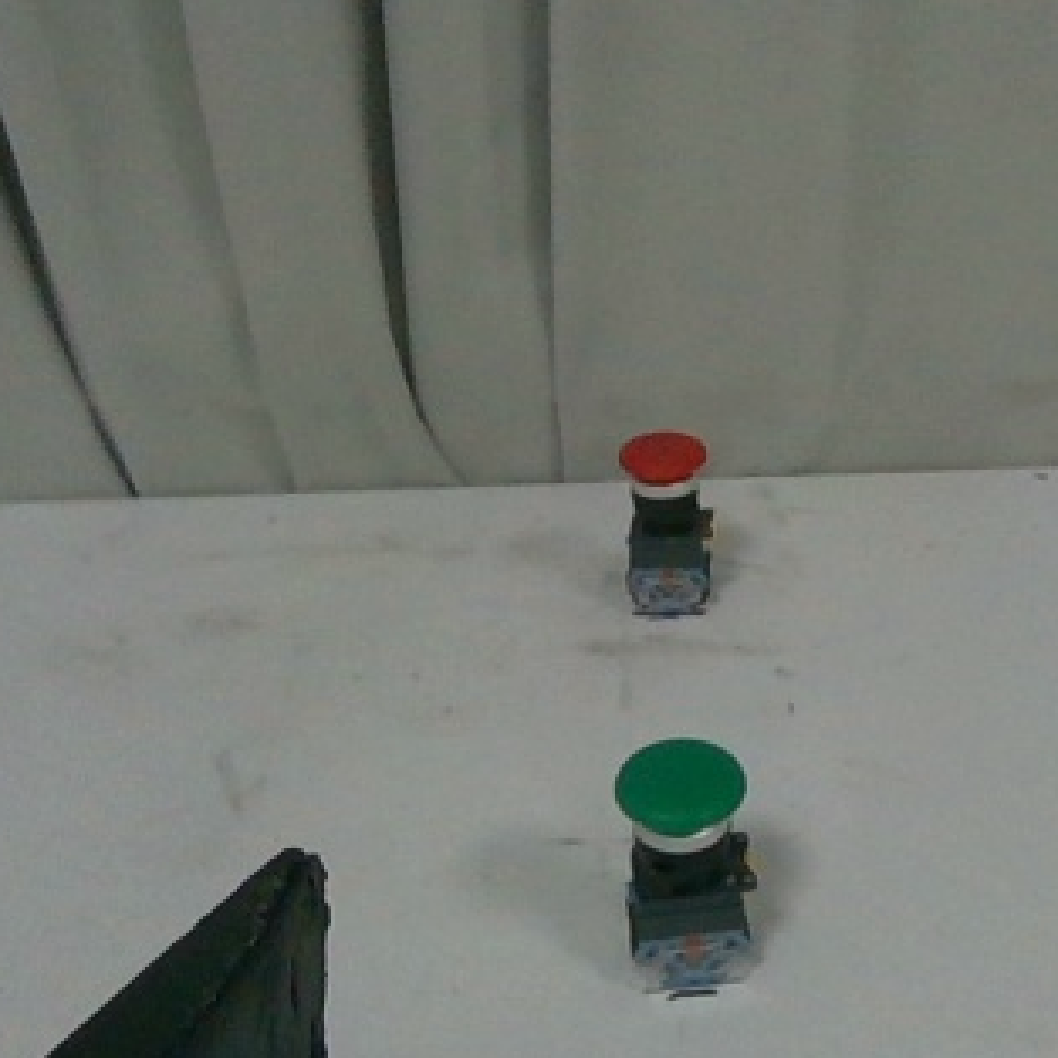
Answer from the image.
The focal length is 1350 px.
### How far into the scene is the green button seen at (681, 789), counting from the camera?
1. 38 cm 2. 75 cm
1. 38 cm

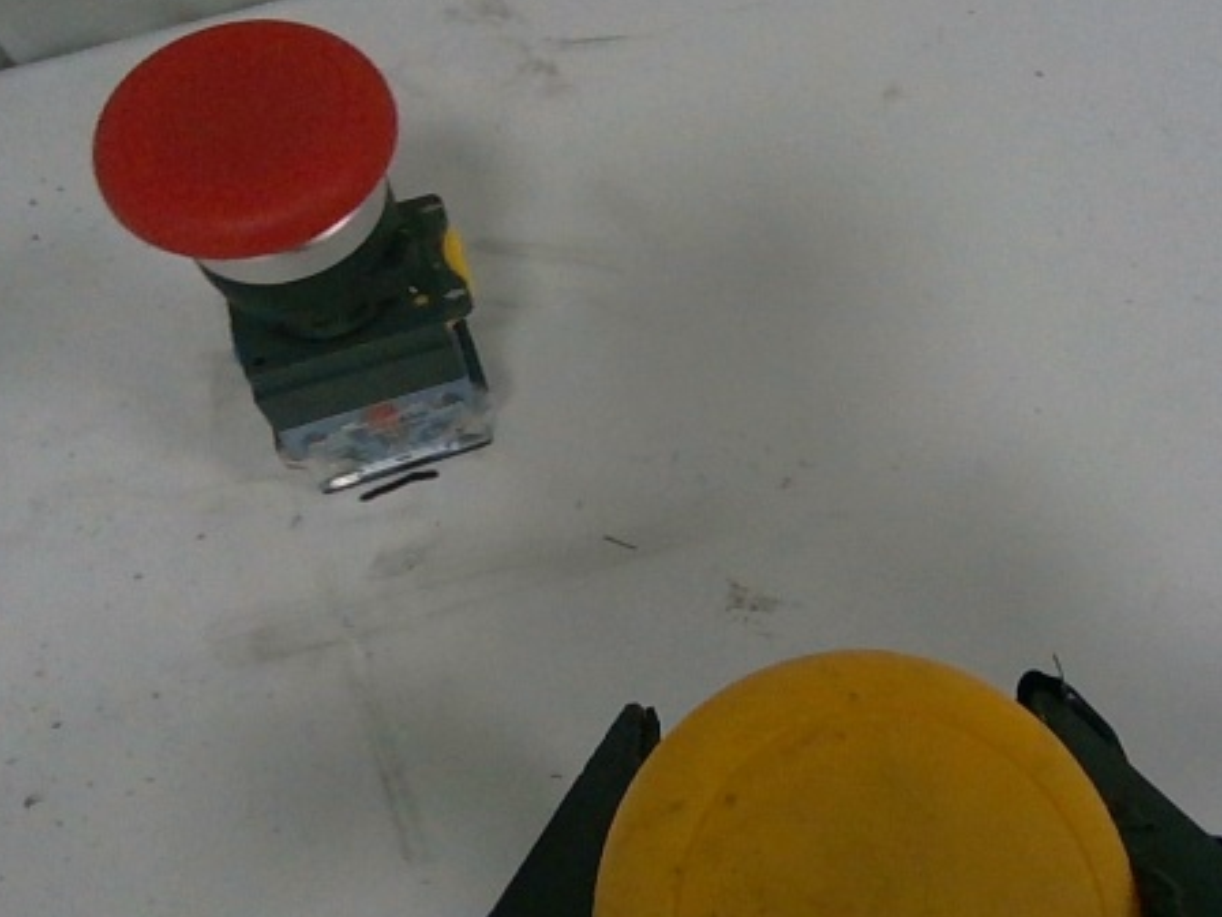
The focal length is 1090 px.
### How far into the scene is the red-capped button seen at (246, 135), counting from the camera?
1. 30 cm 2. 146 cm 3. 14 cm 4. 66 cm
3. 14 cm

